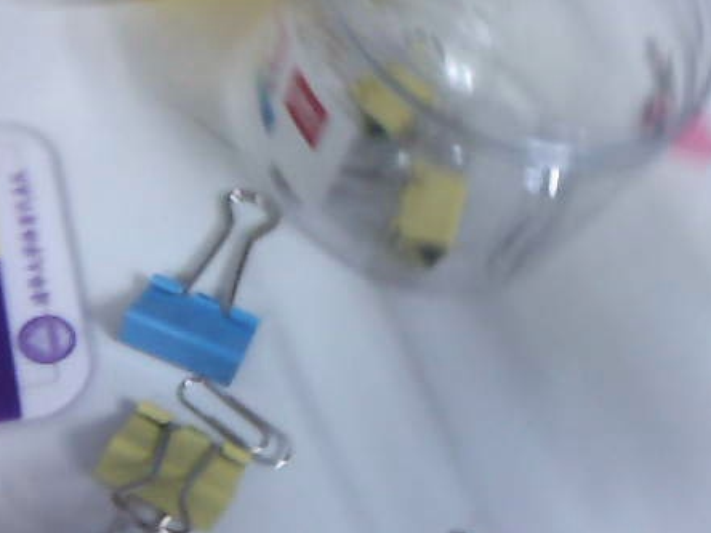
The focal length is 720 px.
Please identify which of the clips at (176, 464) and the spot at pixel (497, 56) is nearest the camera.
the clips at (176, 464)
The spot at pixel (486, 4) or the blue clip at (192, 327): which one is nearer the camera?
the blue clip at (192, 327)
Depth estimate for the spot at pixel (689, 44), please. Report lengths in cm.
16.9 centimeters
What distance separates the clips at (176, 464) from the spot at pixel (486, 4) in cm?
16.9 centimeters
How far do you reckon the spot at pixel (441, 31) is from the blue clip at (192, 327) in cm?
13.3 centimeters
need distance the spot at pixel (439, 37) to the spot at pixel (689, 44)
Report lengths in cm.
8.6 centimeters
